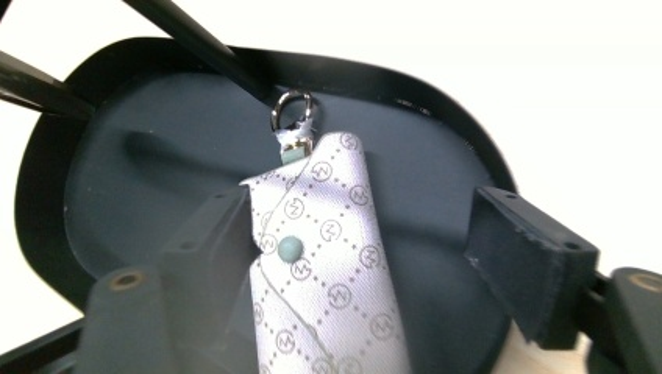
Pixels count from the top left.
which farther the spot at 236,345 or the pale patterned pouch at 328,264: the spot at 236,345
distance the pale patterned pouch at 328,264 to the spot at 306,38: 5 inches
farther from viewpoint the spot at 306,38 vs the spot at 517,127: the spot at 306,38
less depth (the spot at 178,175 vs the spot at 392,116): the spot at 392,116
the spot at 53,201 depth: 9 inches
the spot at 86,194 distance from lens: 9 inches
spatial distance the spot at 236,345 to the spot at 86,194: 6 inches
